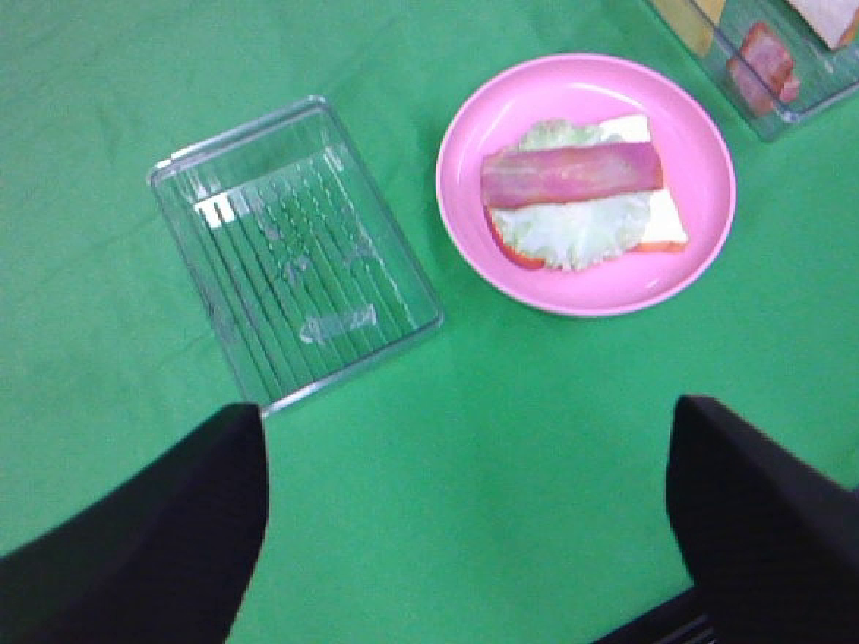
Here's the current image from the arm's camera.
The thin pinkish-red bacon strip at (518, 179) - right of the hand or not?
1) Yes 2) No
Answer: 1) Yes
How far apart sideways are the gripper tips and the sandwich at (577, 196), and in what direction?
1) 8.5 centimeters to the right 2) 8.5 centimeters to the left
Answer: 1) 8.5 centimeters to the right
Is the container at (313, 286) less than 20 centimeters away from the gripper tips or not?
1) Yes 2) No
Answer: 2) No
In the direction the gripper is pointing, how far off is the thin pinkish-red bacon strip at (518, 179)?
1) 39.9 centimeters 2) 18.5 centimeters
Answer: 1) 39.9 centimeters
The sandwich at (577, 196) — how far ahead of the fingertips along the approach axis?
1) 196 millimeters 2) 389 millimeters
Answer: 2) 389 millimeters
